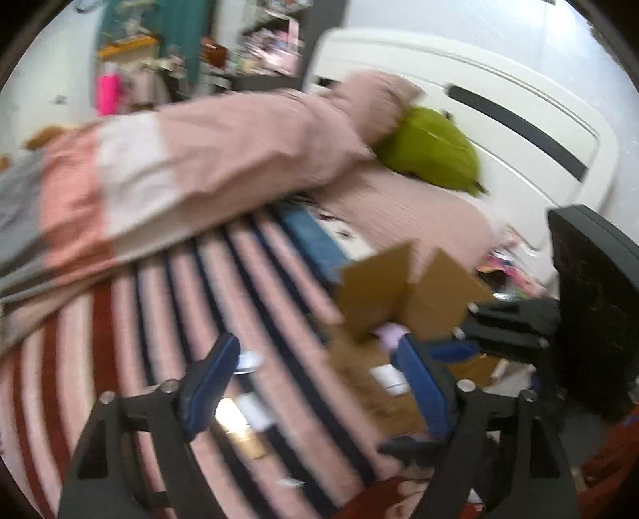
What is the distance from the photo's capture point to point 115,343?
0.283 meters

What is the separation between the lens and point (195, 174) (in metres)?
0.404

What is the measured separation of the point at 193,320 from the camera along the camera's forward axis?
0.352 metres

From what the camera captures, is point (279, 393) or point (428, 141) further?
point (428, 141)

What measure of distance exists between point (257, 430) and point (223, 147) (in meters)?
0.500

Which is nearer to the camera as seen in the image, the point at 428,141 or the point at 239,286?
the point at 239,286

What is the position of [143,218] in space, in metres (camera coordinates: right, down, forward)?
(-0.322, -0.094, 0.359)

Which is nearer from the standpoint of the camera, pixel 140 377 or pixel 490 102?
pixel 140 377

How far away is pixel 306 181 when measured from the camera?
0.538m

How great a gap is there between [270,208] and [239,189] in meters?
0.137

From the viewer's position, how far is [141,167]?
350 millimetres

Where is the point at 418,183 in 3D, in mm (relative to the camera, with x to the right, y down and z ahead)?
(281, -246, 624)

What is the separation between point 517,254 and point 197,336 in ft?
2.702

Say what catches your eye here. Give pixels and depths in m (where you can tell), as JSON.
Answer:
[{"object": "green bag", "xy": [435, 148], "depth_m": 0.545}, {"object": "pink bottle", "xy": [107, 90]}, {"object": "pink folded blanket", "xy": [208, 159], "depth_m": 0.416}, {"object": "striped blanket", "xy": [223, 287], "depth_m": 0.407}, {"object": "open brown cardboard box", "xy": [403, 295], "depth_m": 0.347}]

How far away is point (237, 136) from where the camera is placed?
0.440 metres

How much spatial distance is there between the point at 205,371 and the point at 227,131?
1.674 ft

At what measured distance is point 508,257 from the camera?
21.42 inches

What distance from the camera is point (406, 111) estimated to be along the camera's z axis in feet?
1.843
